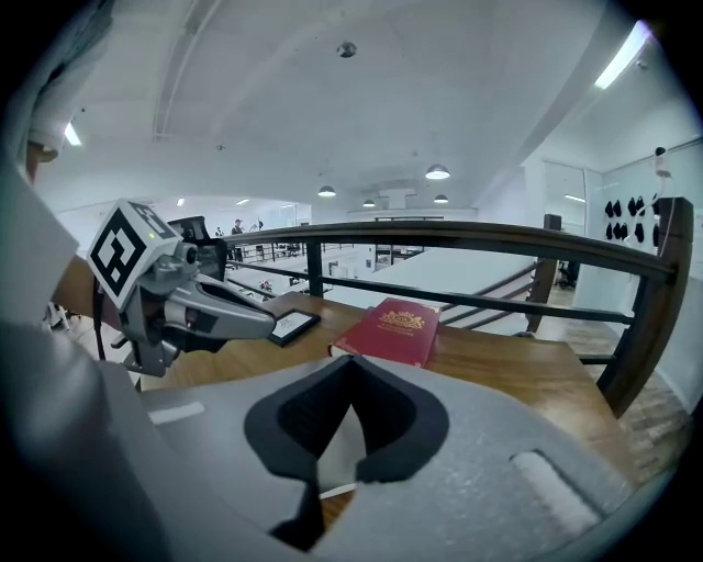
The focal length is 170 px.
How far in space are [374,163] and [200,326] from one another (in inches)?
202.02

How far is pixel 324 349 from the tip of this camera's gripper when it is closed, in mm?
271

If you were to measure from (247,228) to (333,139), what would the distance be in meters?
3.572

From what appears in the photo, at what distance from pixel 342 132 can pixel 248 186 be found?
9.235 feet

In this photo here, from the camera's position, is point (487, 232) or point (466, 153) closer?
point (487, 232)

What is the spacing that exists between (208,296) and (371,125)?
4.056m

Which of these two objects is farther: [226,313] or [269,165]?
[269,165]

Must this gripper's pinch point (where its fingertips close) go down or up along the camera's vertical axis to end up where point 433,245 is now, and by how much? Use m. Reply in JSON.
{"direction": "up", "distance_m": 0.144}

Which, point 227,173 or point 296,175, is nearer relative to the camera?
point 227,173

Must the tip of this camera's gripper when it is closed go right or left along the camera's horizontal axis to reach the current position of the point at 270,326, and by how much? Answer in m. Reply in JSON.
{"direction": "left", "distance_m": 0.074}

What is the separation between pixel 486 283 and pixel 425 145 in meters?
3.472

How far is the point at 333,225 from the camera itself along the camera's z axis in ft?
1.984

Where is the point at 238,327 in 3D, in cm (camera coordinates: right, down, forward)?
(-10.2, 4.7, 12.9)

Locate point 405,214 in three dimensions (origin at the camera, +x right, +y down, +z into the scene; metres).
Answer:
(2.029, -2.288, 5.765)

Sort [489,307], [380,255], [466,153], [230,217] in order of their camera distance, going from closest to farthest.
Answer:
[489,307] < [466,153] < [230,217] < [380,255]

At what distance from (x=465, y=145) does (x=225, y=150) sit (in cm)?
528.1

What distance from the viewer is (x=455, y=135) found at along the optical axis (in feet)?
8.153

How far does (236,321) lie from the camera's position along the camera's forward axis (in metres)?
0.127

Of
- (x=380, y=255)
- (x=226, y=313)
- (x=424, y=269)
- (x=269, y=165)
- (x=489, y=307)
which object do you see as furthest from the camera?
(x=380, y=255)

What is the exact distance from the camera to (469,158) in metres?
3.021

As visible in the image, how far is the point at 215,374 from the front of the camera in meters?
0.242

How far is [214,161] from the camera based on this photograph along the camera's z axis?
264.3 cm

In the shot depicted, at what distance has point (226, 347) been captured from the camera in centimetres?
32.5

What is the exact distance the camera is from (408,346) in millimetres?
279

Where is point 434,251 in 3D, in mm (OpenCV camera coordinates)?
(1014, -294, 1878)

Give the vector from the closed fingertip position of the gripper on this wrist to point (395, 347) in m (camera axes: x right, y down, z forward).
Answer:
(0.088, 0.077, 0.175)

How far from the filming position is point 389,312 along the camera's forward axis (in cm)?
41.6
